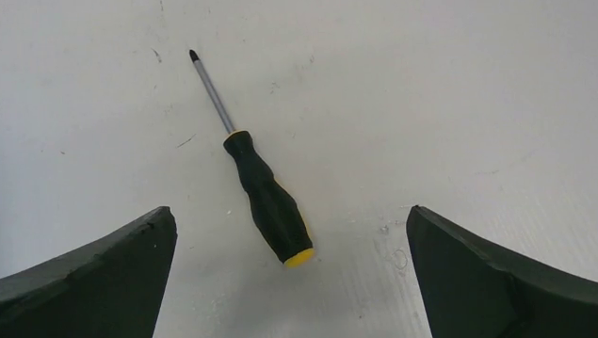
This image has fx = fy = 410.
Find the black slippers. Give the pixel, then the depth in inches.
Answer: I can't tell, because I don't see any black slippers.
The point at (568, 225) is how far from the camera? Give it in inches. Reply in plain English.
Answer: About 8.7 inches from the camera.
Find the distance between the screwdriver and the camera. Give it in inches. Reply in plain English.
Answer: Looks like 9.2 inches.
So how far away from us is the point at (90, 94) in this picture? Give it in inches. Reply in plain English.
Answer: It's about 10.6 inches away.
